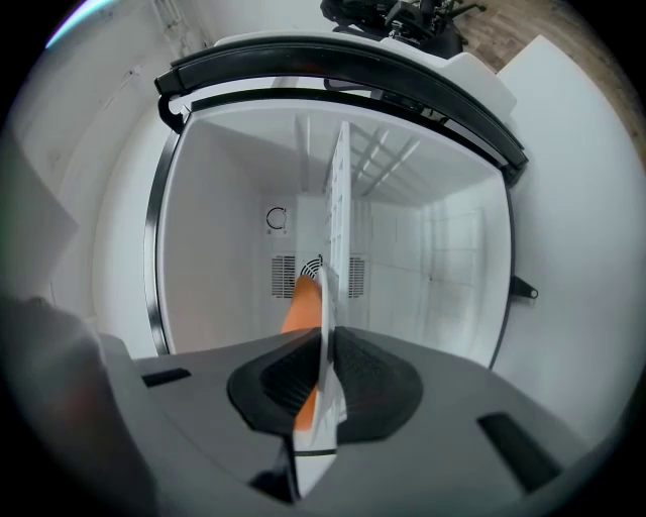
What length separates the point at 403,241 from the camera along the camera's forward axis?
33.6 cm

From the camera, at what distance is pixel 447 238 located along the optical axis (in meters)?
0.26

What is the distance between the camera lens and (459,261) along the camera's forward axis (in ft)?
0.77

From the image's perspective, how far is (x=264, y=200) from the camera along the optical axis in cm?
29.3

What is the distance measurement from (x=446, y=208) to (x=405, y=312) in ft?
0.84

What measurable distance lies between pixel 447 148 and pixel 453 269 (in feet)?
0.72

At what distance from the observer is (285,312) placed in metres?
0.31

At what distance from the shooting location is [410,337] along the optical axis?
33.4 cm

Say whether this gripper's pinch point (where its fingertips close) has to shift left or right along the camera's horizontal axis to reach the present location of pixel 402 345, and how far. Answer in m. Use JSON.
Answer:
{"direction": "right", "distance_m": 0.050}

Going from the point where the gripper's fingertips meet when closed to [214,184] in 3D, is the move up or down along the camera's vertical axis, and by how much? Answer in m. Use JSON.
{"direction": "up", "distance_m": 0.138}

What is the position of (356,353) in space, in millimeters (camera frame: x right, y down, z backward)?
(19, 59, -83)

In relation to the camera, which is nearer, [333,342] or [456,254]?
[333,342]

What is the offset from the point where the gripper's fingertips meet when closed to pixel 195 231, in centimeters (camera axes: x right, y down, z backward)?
(-12.7, -7.9, -2.1)

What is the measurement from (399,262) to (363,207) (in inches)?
5.91

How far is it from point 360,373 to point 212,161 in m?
0.24

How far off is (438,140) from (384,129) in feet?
0.22

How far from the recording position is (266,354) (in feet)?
0.22

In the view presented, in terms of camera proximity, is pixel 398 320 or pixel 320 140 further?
pixel 398 320

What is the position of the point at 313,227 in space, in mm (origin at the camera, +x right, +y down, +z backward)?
(-25, -60, -310)

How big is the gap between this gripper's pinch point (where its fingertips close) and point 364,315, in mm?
254

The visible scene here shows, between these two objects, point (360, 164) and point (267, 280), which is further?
point (267, 280)

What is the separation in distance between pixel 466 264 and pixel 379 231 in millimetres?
189

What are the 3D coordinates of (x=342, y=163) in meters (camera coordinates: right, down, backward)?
(0.015, -0.082, -0.121)

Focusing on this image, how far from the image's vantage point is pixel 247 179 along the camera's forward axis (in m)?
0.22

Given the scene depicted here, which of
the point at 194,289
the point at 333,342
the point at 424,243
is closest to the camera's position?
the point at 333,342

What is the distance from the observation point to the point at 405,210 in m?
0.33

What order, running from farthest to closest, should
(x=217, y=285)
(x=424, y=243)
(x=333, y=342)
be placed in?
(x=424, y=243)
(x=217, y=285)
(x=333, y=342)
